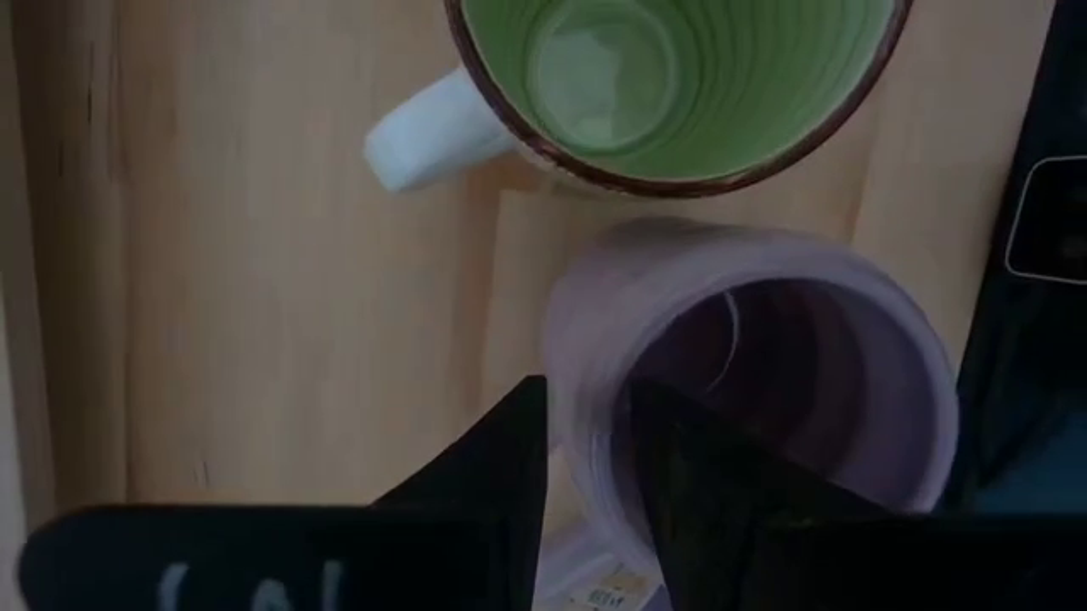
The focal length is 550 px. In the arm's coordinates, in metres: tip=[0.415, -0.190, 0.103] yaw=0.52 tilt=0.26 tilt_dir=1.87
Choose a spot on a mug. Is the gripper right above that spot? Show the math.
Mug: pixel (666, 99)
Spot straight below the gripper: (598, 406)
Offset right in the picture ≈ 0.037 m
Offset up in the picture ≈ 0.084 m
Picture right, in the arm's axes = (cos(yaw), sin(yaw)) = (cos(0.52), sin(0.52)) = (0.868, 0.497)
Picture up, in the arm's axes = (-sin(yaw), cos(yaw)) = (-0.497, 0.868)
Move = offset right · picture right + offset up · picture up = 0.037 · (0.868, 0.497) + 0.084 · (-0.497, 0.868) = (-0.010, 0.091) m
Target = tip + move = (0.415, -0.190) + (-0.010, 0.091) = (0.405, -0.099) m
Length of the move = √((-0.010)² + 0.091²) = 0.092 m
Lined up (within 0.02 m)? 0.092 ≥ 0.02, so no
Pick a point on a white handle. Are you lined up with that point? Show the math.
White handle: pixel (444, 133)
Spot straight below the gripper: (598, 406)
Offset right in the picture ≈ -0.031 m
Offset up in the picture ≈ 0.056 m
Picture right, in the arm's axes = (cos(yaw), sin(yaw)) = (cos(0.52), sin(0.52)) = (0.868, 0.497)
Picture up, in the arm's axes = (-sin(yaw), cos(yaw)) = (-0.497, 0.868)
Move = offset right · picture right + offset up · picture up = -0.031 · (0.868, 0.497) + 0.056 · (-0.497, 0.868) = (-0.055, 0.033) m
Target = tip + move = (0.415, -0.190) + (-0.055, 0.033) = (0.360, -0.157) m
Length of the move = √((-0.055)² + 0.033²) = 0.064 m
Lined up (within 0.02 m)? 0.064 ≥ 0.02, so no
